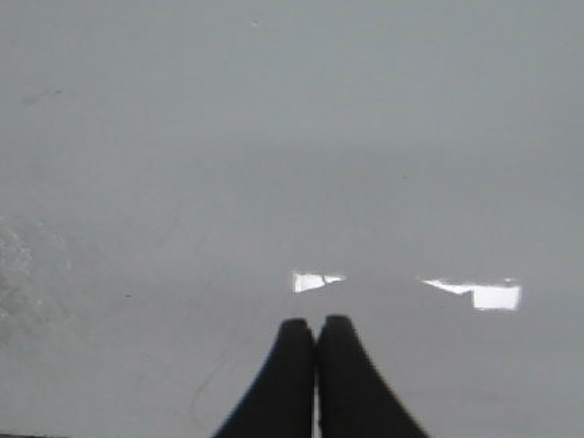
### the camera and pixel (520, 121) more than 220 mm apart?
Yep

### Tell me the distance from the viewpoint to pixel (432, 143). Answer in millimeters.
About 296 mm

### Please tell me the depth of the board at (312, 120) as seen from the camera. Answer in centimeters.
About 30.4 cm

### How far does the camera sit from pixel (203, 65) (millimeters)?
About 311 mm

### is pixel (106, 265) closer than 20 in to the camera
Yep

